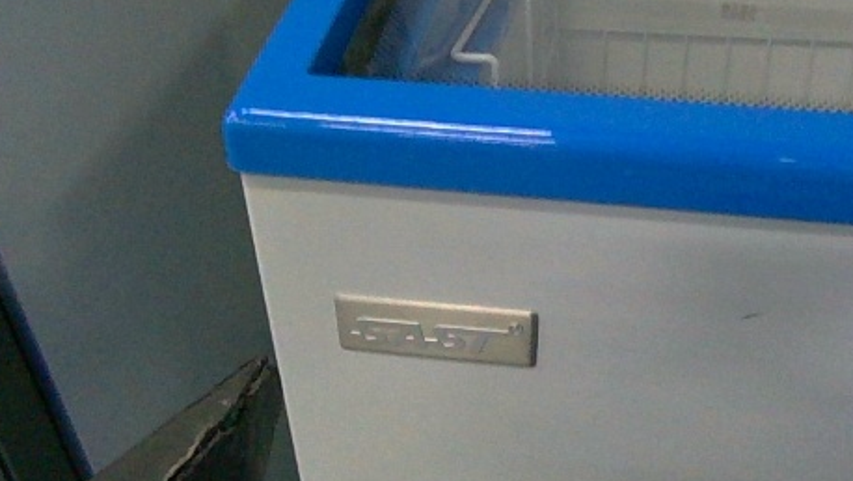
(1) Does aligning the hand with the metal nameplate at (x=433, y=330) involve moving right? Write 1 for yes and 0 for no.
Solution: 0
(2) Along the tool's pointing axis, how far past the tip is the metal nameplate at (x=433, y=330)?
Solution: Roughly 0.138 m.
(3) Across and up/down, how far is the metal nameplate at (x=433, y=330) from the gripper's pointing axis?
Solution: Left: 0.036 m and down: 0.096 m.
